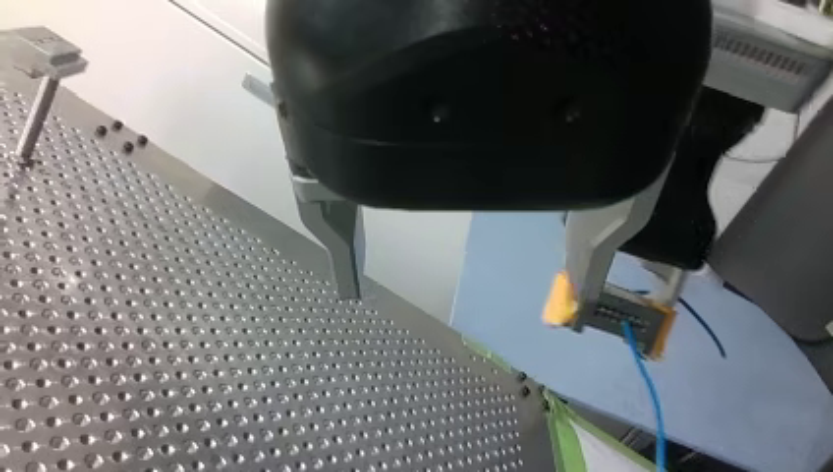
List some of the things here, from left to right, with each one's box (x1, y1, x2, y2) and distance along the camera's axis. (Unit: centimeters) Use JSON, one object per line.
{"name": "metal post", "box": [16, 77, 59, 159], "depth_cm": 47.1}
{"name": "green tape", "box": [462, 338, 654, 472], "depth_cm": 68.8}

